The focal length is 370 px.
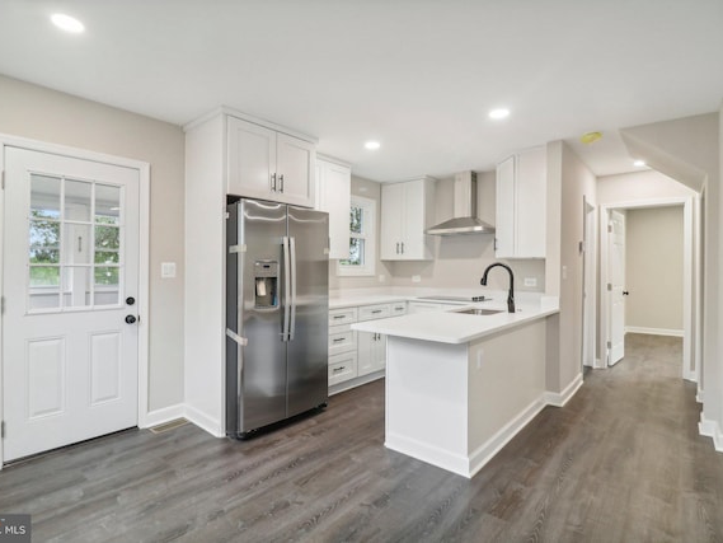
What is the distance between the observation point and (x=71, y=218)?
2.59m

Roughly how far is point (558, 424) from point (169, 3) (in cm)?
384

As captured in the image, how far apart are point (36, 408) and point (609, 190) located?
6184mm

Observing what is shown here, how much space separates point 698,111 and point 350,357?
3568 mm

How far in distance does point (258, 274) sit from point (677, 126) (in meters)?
3.54

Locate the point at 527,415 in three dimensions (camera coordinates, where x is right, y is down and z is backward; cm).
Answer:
(140, 121, -320)

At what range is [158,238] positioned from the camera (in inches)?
118

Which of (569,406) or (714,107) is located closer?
(714,107)

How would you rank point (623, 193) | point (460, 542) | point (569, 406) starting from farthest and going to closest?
1. point (623, 193)
2. point (569, 406)
3. point (460, 542)

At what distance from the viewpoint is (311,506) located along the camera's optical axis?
6.59 feet

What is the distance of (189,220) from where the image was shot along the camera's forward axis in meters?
3.11

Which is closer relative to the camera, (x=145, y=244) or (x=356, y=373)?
(x=145, y=244)

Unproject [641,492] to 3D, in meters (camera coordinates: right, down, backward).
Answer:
(1.60, 1.27, -2.20)

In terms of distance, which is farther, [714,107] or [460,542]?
[714,107]

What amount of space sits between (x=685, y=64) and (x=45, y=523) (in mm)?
4315

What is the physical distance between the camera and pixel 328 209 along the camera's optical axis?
13.7 feet

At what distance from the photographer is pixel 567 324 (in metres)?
3.77

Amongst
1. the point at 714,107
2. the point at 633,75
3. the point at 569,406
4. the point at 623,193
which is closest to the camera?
the point at 633,75

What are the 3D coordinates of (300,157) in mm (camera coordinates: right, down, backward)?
(-555, -1032, -3357)

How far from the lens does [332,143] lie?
365 cm

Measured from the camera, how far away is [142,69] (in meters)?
2.24

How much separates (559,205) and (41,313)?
4.27 meters

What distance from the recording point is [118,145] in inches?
110
